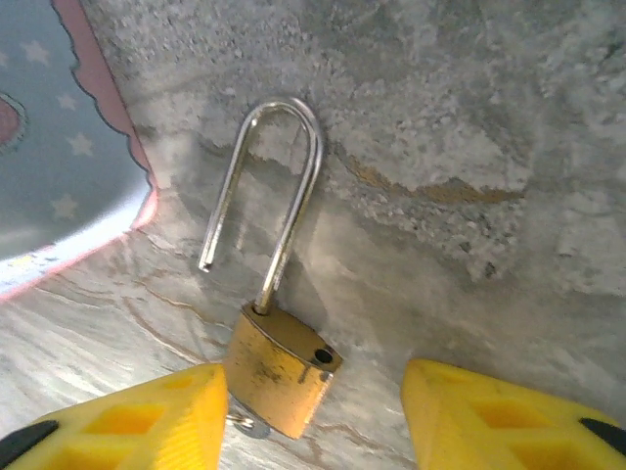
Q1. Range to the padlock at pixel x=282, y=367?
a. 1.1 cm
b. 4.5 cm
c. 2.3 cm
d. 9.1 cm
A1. d

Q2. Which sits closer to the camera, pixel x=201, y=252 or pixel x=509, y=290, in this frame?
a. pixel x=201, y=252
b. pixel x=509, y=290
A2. b

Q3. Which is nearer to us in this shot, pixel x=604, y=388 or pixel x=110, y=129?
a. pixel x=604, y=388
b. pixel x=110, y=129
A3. a

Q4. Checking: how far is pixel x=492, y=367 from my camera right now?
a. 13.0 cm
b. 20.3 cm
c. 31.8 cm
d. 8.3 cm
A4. d

